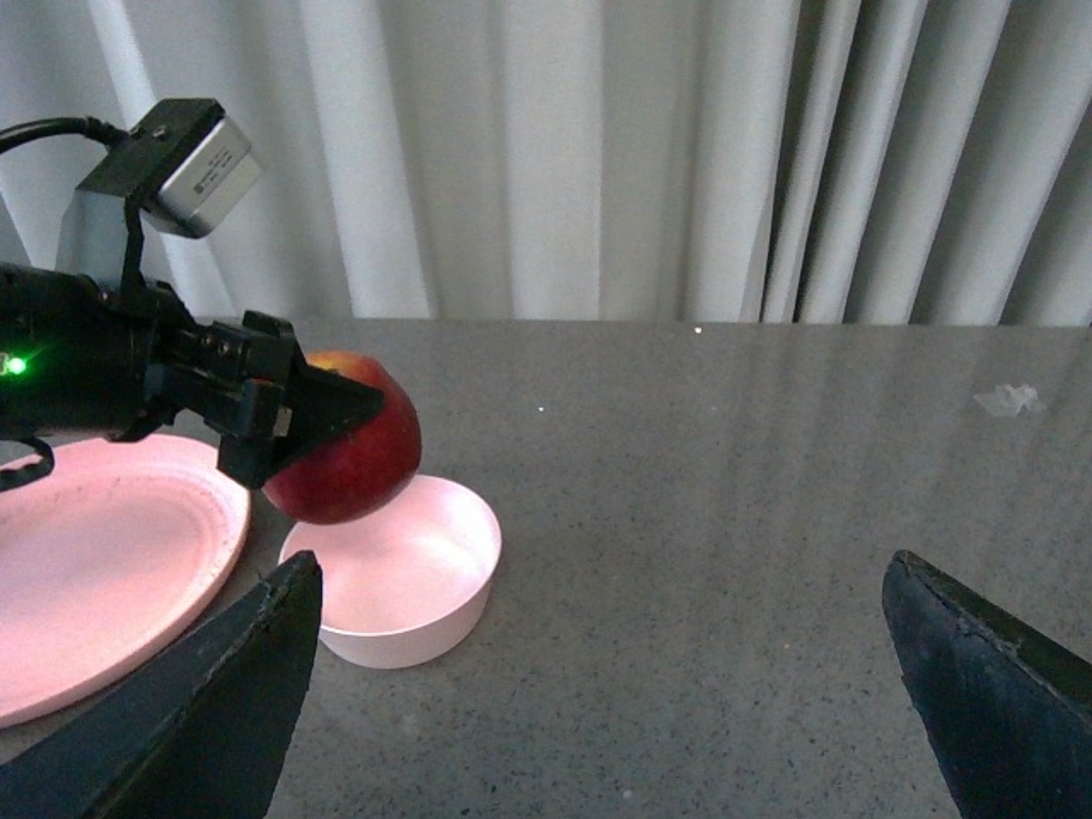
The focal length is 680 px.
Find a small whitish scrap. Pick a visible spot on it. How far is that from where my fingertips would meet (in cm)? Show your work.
Where the fingertips would meet: pixel (599, 570), depth ~ 10.0 cm
Small whitish scrap: pixel (1007, 400), depth ~ 60.0 cm
Ahead = object depth - fingertip depth = 60.0 - 10.0 = 50.0 cm
Right of the fingertips ~ 40.3 cm
Down from the fingertips ~ -3.8 cm
Total distance = sqrt(ahead**2 + right**2 + down**2) = sqrt(50.0**2 + 40.3**2 + (-3.8)**2) = 64.3 cm
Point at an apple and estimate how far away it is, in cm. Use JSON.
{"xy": [354, 473], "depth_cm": 32.8}
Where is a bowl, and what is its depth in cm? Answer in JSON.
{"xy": [406, 570], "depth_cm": 42.4}
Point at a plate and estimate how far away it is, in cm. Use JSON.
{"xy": [120, 546], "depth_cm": 44.0}
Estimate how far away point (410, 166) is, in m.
0.652
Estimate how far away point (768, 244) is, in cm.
67.7
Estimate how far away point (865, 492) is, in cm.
49.0
